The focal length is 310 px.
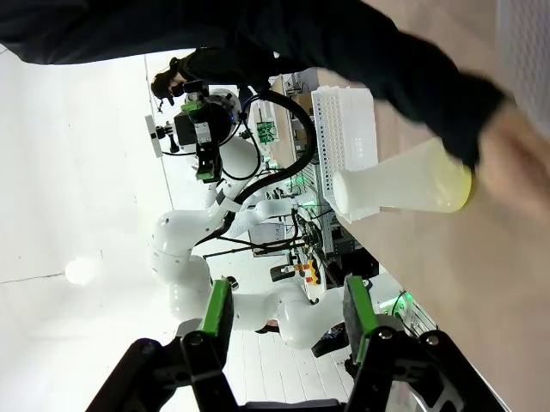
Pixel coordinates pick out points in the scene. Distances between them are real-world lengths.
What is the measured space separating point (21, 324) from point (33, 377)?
1732 mm

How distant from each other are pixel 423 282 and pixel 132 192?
416.8cm

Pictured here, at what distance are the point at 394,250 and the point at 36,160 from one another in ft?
15.556

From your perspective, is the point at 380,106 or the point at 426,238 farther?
the point at 380,106

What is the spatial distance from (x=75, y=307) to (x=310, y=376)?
12.169 ft

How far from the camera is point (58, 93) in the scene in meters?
3.260

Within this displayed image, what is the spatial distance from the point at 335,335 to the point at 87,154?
12.556 ft

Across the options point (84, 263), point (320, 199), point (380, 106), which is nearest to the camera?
point (380, 106)

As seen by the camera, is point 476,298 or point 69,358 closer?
point 476,298

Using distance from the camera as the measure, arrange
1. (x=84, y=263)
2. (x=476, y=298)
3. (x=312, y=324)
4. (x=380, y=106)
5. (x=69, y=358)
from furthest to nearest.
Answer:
(x=84, y=263)
(x=69, y=358)
(x=312, y=324)
(x=380, y=106)
(x=476, y=298)

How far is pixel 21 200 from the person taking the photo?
3.549 meters

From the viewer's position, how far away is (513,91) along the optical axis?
23.6cm

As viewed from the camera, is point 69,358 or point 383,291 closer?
point 383,291

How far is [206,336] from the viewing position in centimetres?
10.1

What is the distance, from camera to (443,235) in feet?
1.399

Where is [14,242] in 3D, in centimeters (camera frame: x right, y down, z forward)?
(-422.7, 51.2, 367.8)

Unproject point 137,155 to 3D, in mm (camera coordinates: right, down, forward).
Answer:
(-1867, -736, 3833)

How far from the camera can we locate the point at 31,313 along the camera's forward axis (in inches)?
155.02

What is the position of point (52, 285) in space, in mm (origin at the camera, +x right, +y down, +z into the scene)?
(-3728, 1244, 4101)

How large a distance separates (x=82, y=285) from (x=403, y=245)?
514.0cm

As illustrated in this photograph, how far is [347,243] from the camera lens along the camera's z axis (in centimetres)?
207.9

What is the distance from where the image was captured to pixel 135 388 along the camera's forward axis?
0.080m

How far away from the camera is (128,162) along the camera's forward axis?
3837 millimetres
